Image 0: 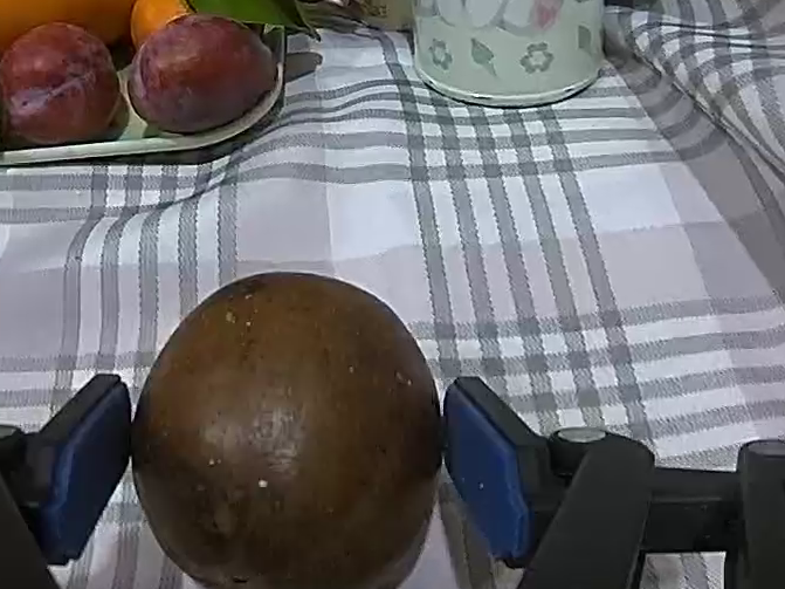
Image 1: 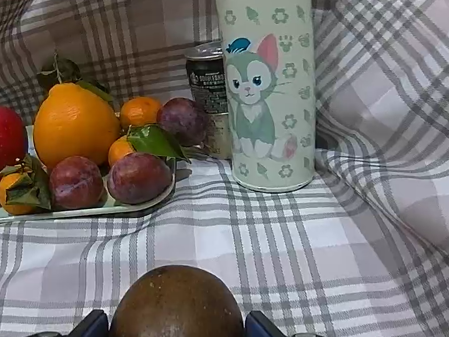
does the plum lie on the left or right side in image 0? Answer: Left
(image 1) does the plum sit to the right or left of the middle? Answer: Left
